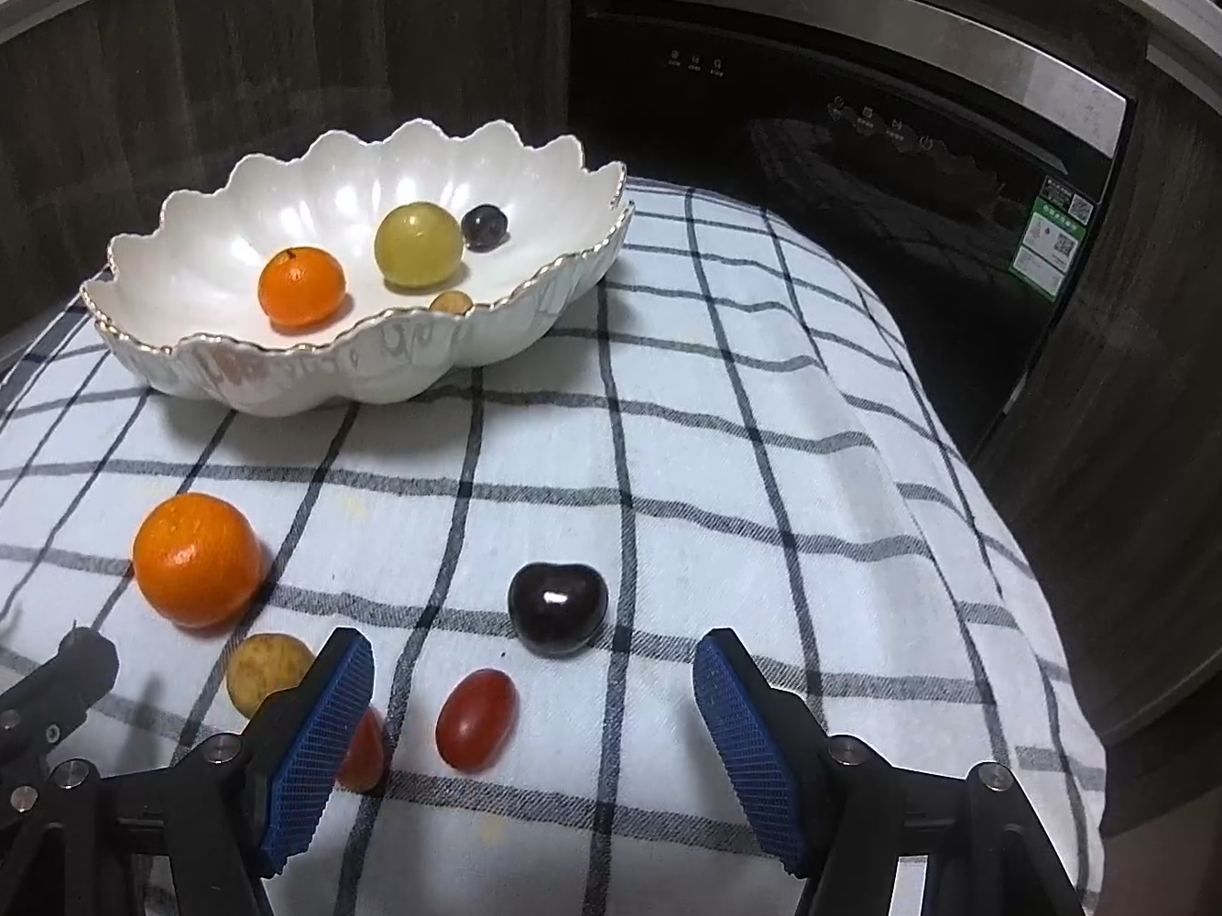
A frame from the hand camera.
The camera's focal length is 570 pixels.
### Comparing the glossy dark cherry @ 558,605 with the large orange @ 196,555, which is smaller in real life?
glossy dark cherry

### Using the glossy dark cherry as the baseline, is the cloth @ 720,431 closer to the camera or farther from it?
farther

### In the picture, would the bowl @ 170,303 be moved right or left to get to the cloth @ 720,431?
right

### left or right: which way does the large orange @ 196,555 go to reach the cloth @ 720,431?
right

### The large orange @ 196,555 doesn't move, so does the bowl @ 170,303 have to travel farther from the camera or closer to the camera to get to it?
closer

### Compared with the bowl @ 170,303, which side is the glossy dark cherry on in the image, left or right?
right

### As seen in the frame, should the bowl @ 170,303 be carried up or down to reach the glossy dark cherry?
down

